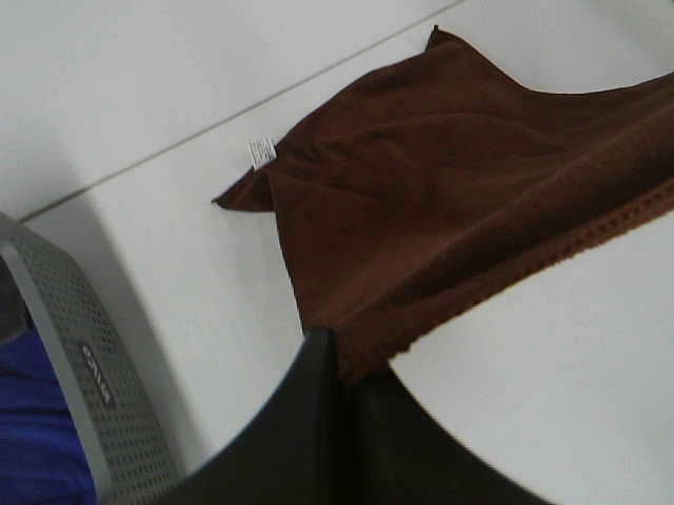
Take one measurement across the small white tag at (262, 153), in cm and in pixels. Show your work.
Real size: about 2.9 cm
Opposite edges: (259, 138), (265, 163)
Apparent size = sqrt((265 - 259)^2 + (163 - 138)^2) = 26 px
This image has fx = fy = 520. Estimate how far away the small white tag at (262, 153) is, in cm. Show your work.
Distance from the camera = focal length * real size / apparent size = 520 * 2.9 / 26 = 58.0 cm
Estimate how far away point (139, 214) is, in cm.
53.8
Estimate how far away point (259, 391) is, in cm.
47.5
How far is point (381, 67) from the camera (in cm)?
57.8
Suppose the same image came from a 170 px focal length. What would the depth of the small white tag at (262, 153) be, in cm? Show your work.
Distance from the camera = focal length * real size / apparent size = 170 * 2.9 / 26 = 19.0 cm
